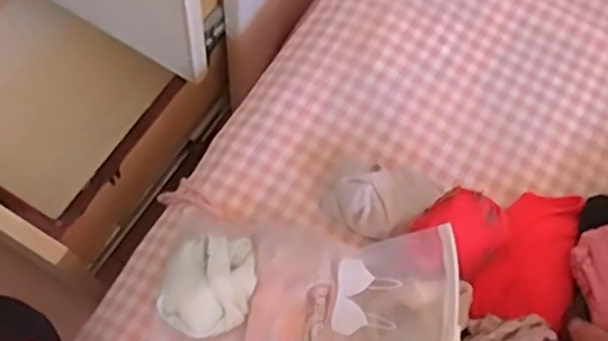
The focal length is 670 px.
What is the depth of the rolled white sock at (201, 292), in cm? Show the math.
Edge pixels: (207, 233), (207, 338)
Real span ≈ 8.0 cm
Apparent span = 338 - 233 = 105 px
Distance = focal length * real span / apparent span = 670 * 8.0 / 105 = 51.0 cm
